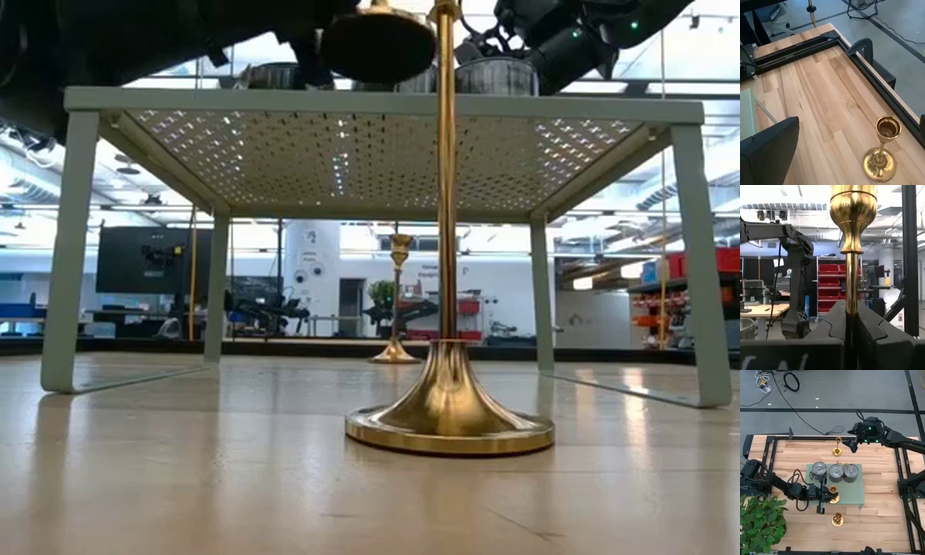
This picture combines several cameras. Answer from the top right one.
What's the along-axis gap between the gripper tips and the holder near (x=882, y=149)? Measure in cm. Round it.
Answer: That'd be 13 centimetres.
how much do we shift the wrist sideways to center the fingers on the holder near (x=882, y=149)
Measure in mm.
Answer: About 50 millimetres right.
